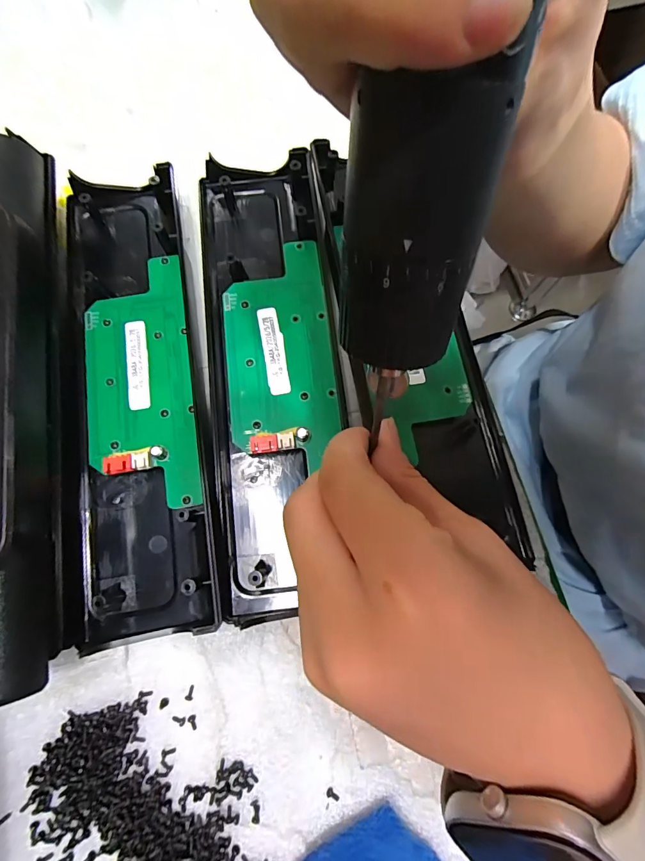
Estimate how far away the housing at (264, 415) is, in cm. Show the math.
Endpoints: (261, 171), (286, 617)
True size ≈ 23.4 cm
Size in the image = √((286 - 261)² + (617 - 171)²) = 447 px
Focal length ≈ 400 px
Depth = focal length × true size / size in the image = 400 × 23.4 / 447 = 20.9 cm
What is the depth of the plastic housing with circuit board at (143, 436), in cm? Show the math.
Endpoints: (107, 186), (140, 639)
True size ≈ 23.2 cm
Size in the image = √((140 - 107)² + (639 - 186)²) = 454 px
Depth = focal length × true size / size in the image = 400 × 23.2 / 454 = 20.4 cm
